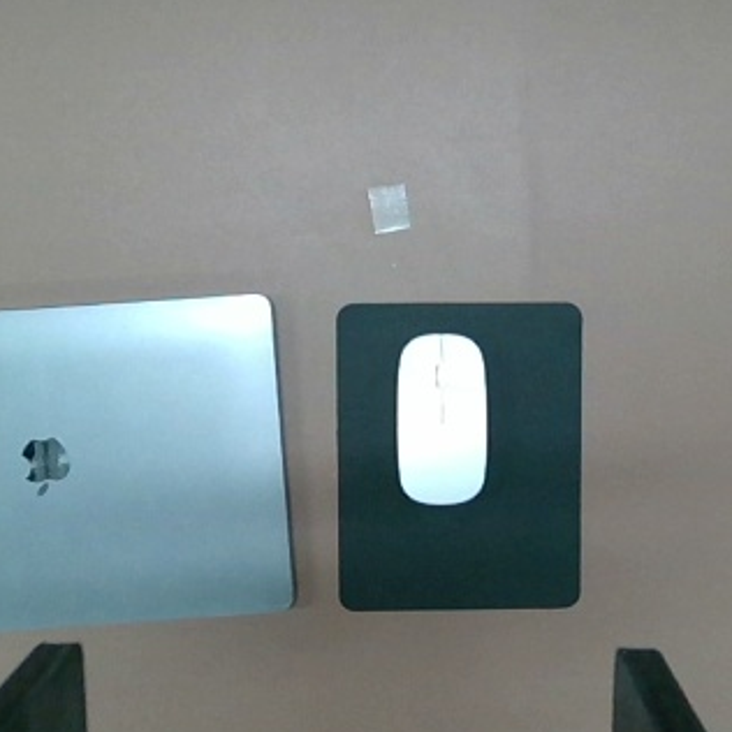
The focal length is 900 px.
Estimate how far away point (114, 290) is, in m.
0.59
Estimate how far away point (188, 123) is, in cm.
59.0
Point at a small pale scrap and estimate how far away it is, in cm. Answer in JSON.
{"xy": [388, 198], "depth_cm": 59.6}
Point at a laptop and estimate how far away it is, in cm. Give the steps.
Pixel: (42, 469)
Endpoints: (38, 310), (61, 624)
Span in the image = √((61 - 38)² + (624 - 310)²) = 315 px
Actual span ≈ 20.9 cm
Distance = focal length × actual span / span in the image = 900 × 20.9 / 315 = 59.7 cm
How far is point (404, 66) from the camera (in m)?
0.59
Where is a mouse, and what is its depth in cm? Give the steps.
Pixel: (438, 371)
Endpoints: (442, 334), (442, 503)
Span in the image = 503 - 334 = 169 px
Actual span ≈ 11.4 cm
Distance = focal length × actual span / span in the image = 900 × 11.4 / 169 = 60.7 cm
